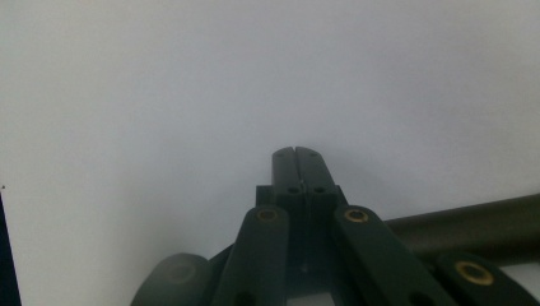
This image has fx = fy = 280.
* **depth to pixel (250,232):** 6.5 centimeters
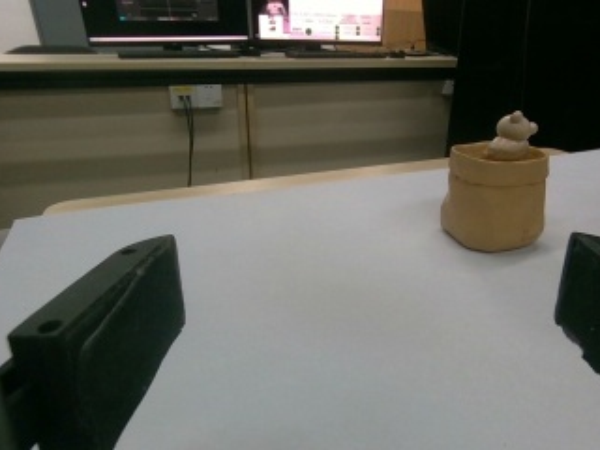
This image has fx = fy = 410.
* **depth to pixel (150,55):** 149.6 centimeters
